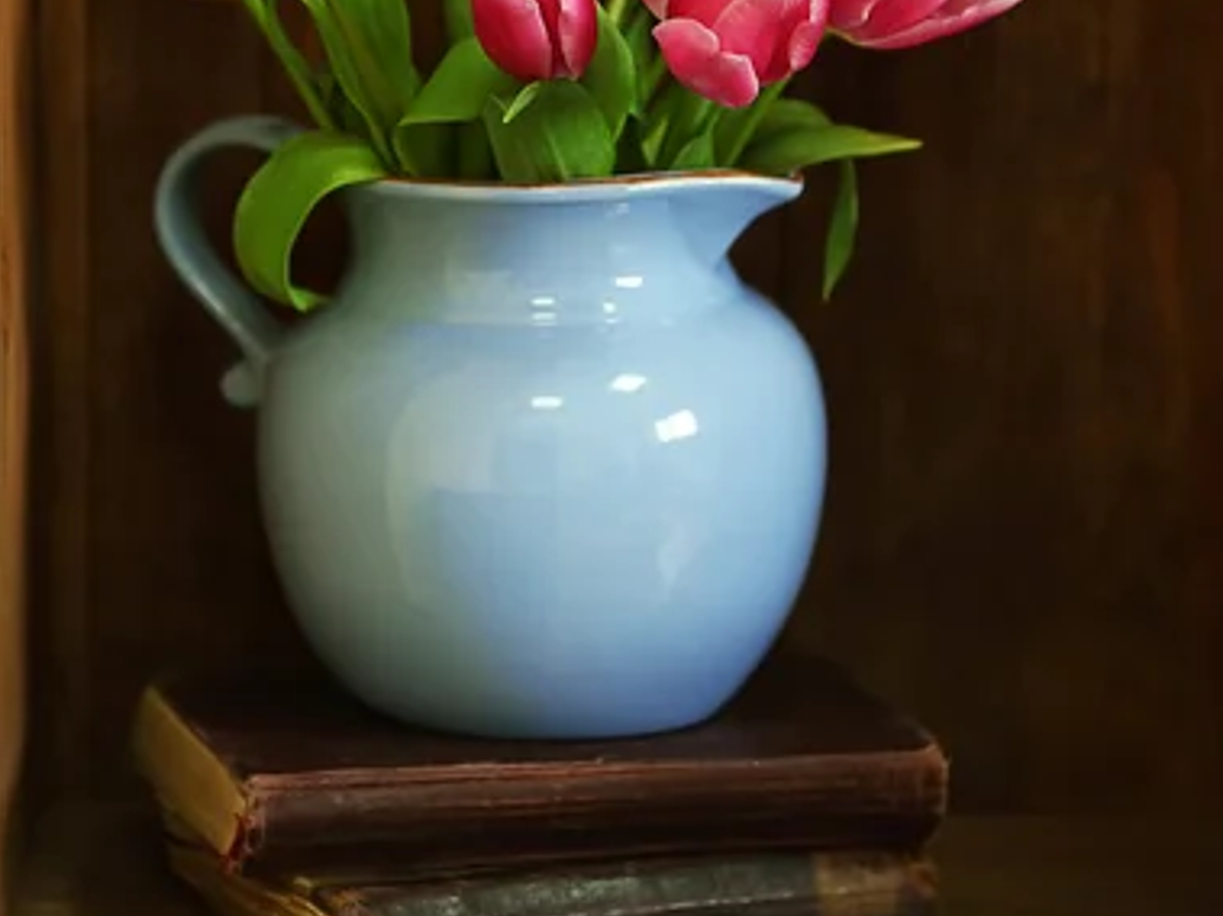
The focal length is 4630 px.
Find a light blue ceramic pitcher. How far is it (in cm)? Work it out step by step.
Location: (530, 446)
Edge pixels: (162, 175), (776, 633)
Size in pixels = √((776 - 162)² + (633 - 175)²) = 766 px
True size ≈ 22.5 cm
Distance = focal length · true size / size in pixels = 4630 · 22.5 / 766 = 136.0 cm
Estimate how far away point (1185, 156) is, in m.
1.502
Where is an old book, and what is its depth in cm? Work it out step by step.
Location: (534, 791)
Edge pixels: (146, 778), (940, 778)
Size in pixels = 940 - 146 = 794 px
True size ≈ 23.1 cm
Distance = focal length · true size / size in pixels = 4630 · 23.1 / 794 = 134.7 cm
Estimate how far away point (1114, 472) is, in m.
1.513
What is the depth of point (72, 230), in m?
1.488
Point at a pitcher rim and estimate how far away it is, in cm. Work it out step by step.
Location: (585, 185)
Edge pixels: (356, 188), (801, 182)
Size in pixels = √((801 - 356)² + (188 - 182)²) = 445 px
True size ≈ 12.9 cm
Distance = focal length · true size / size in pixels = 4630 · 12.9 / 445 = 134.2 cm
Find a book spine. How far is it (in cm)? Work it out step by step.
Location: (592, 820)
Edge pixels: (237, 840), (940, 795)
Size in pixels = √((940 - 237)² + (840 - 795)²) = 704 px
True size ≈ 20.4 cm
Distance = focal length · true size / size in pixels = 4630 · 20.4 / 704 = 134.2 cm
